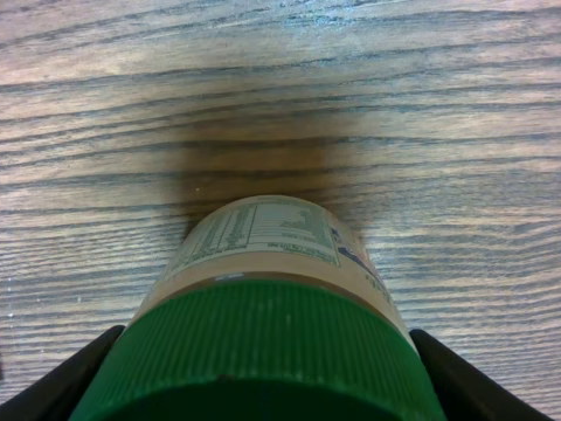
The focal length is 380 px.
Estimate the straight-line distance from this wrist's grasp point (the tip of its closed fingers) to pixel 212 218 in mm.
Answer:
45

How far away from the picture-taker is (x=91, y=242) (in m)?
0.13

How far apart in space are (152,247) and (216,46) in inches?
2.73

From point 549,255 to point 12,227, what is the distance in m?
0.19

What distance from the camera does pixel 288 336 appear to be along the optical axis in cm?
6.1

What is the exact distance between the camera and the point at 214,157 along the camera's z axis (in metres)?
0.12

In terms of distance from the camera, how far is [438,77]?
0.11 m

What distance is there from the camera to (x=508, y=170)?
0.400 feet

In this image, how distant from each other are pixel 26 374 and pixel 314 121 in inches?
5.80

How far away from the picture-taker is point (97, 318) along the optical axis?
14.0 centimetres

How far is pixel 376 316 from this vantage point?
74 mm

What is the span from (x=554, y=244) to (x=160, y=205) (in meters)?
0.14

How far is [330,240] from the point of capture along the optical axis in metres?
0.10

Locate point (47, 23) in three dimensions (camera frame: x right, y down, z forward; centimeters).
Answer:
(-7.0, -5.6, 11.1)

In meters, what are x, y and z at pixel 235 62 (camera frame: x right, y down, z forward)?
(-0.014, -0.045, 0.114)

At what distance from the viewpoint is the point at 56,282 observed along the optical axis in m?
0.14

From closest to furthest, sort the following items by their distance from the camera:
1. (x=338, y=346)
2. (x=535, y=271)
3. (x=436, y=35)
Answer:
(x=338, y=346) < (x=436, y=35) < (x=535, y=271)

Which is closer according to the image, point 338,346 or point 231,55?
point 338,346

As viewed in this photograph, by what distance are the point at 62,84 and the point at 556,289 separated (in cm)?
17.9

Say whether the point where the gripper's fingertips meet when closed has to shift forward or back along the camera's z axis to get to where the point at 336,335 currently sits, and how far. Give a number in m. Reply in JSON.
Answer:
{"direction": "back", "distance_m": 0.031}

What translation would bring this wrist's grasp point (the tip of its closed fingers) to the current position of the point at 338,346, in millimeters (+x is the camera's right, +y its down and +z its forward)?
(10, -12, -33)

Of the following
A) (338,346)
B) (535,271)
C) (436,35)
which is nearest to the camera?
(338,346)

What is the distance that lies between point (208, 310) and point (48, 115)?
9.3cm

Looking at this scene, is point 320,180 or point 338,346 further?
point 320,180

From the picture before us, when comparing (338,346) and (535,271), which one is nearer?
(338,346)

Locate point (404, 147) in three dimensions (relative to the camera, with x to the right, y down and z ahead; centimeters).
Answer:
(3.9, -2.0, 12.0)

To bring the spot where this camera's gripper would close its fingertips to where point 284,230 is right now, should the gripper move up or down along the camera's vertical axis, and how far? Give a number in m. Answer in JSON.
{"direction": "up", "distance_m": 0.029}
